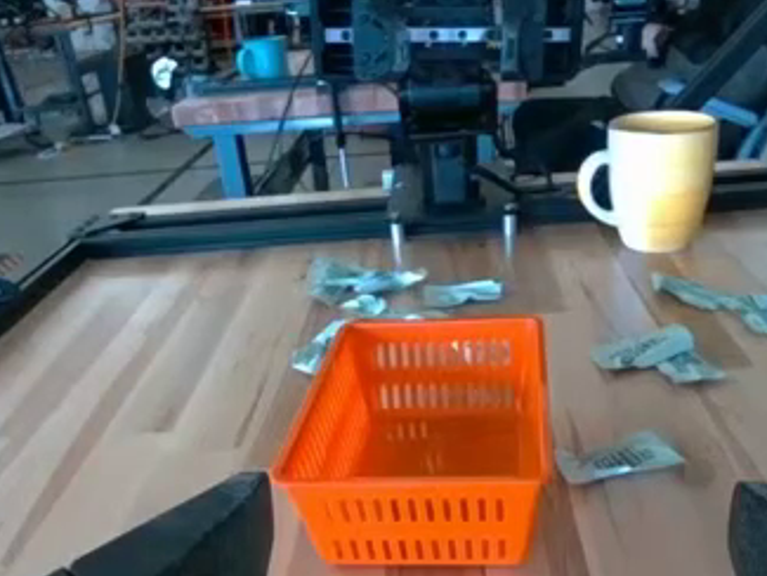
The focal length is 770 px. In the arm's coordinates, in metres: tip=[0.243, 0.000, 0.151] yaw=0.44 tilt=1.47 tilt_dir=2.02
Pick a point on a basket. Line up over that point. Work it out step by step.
Basket: pixel (418, 437)
Going straight down, the gripper lands: below the image
Error right in the image ≈ -0.039 m
Error up in the image ≈ 0.287 m
Image right, in the arm's axes = (cos(yaw), sin(yaw)) = (cos(0.44), sin(0.44)) = (0.905, 0.426)
Image up, in the arm's axes = (-sin(yaw), cos(yaw)) = (-0.426, 0.905)
Move = error right × image right + error up × image up = -0.039 × (0.905, 0.426) + 0.287 × (-0.426, 0.905) = (-0.158, 0.243) m
New position = tip + move = (0.243, 0.000) + (-0.158, 0.243) = (0.085, 0.243) m
Distance to move = √((-0.158)² + 0.243²) = 0.290 m
Lined up before moving (within 0.02 m)? 0.290 ≥ 0.02, so no
